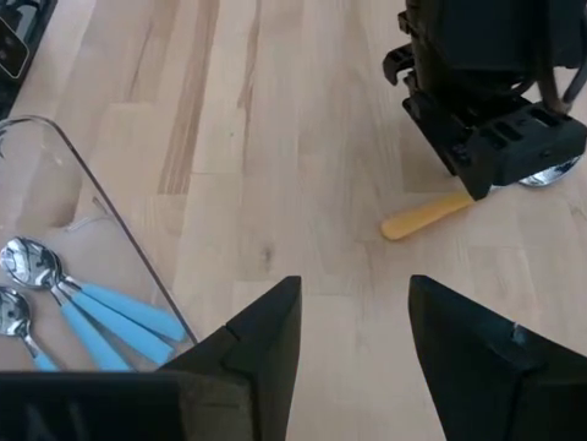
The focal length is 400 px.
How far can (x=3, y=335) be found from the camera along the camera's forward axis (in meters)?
0.301

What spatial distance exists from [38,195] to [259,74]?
0.757ft

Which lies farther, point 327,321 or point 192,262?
point 192,262

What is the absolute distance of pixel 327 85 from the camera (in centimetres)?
39.2

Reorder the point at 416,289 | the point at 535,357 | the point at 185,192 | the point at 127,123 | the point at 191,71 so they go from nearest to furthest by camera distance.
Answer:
the point at 535,357 < the point at 416,289 < the point at 185,192 < the point at 127,123 < the point at 191,71

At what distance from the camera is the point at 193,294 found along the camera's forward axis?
12.14 inches

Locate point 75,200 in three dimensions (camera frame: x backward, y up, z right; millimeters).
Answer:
(-349, 17, -187)

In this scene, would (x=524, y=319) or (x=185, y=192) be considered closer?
(x=524, y=319)

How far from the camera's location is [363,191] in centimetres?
34.0

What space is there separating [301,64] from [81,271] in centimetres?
28.0

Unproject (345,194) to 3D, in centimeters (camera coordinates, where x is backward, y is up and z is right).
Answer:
(-33.9, 2.3, 4.5)

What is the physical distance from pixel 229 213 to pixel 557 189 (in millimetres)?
286

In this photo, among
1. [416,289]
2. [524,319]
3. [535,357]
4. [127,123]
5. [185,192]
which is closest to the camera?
[535,357]

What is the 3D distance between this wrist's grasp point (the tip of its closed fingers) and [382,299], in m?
0.202

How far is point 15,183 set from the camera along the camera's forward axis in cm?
35.9

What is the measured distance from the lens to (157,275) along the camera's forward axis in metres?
0.317

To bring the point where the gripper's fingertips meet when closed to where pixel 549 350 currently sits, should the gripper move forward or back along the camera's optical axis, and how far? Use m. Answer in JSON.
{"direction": "back", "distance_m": 0.047}

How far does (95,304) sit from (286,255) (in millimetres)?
146

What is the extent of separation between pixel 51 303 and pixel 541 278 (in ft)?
1.243

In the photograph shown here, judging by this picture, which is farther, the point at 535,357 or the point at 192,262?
the point at 192,262

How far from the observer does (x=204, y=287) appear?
0.310 metres

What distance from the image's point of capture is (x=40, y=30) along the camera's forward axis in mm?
442

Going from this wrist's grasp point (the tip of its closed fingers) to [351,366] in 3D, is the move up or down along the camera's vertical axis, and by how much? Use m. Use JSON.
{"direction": "down", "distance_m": 0.085}

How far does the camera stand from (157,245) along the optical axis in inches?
12.88

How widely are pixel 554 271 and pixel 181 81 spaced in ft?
1.248

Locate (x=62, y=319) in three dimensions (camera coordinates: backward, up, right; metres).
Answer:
(-0.302, -0.074, -0.172)

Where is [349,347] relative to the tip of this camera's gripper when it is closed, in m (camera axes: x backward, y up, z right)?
(-0.178, -0.073, 0.024)
